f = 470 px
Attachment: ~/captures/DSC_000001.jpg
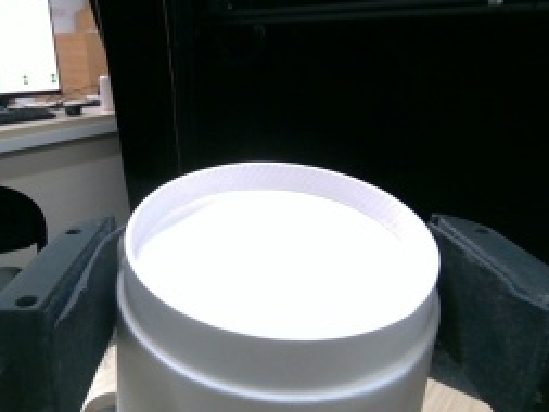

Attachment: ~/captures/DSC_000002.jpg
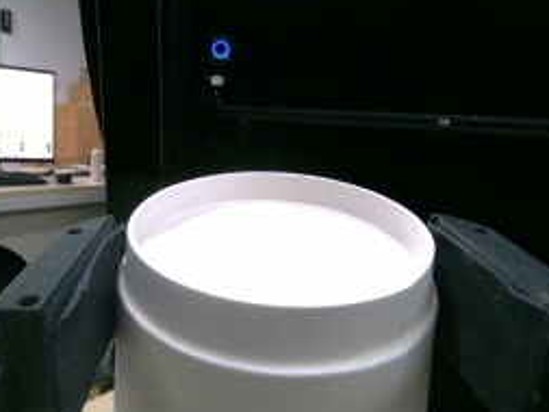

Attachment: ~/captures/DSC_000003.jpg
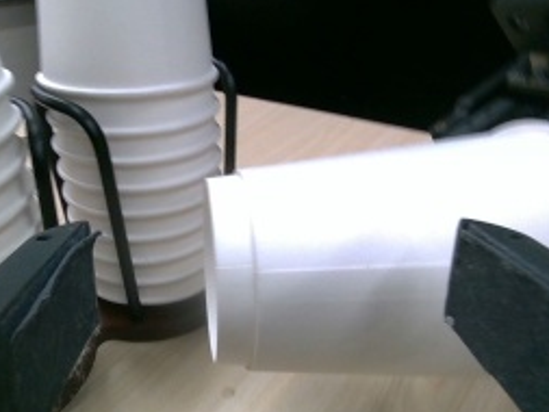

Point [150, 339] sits 0.25 meters from the camera.
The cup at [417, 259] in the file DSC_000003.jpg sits 0.13 meters from the camera.
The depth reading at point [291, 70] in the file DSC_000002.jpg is 1.34 meters.
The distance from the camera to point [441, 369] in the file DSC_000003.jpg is 0.14 meters.
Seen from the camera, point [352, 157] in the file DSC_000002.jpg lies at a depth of 1.26 meters.
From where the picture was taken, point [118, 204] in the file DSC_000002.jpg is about 1.49 meters away.
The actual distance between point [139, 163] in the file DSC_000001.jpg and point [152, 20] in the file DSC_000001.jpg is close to 0.42 meters.
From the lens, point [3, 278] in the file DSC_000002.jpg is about 0.89 meters away.
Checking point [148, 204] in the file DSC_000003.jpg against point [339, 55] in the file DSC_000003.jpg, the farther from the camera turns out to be point [339, 55] in the file DSC_000003.jpg.
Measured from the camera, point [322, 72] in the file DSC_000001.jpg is 1.22 meters away.
